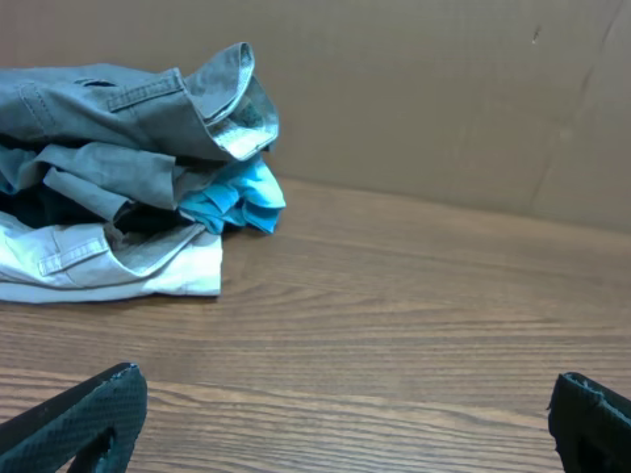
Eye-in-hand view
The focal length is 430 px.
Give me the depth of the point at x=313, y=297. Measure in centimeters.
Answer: 39.6 centimeters
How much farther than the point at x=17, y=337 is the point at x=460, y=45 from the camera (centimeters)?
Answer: 22.2 centimeters
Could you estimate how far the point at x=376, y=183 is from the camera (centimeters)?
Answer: 62.9 centimeters
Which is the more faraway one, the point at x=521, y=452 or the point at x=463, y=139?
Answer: the point at x=463, y=139
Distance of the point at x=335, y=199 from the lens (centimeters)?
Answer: 58.9 centimeters
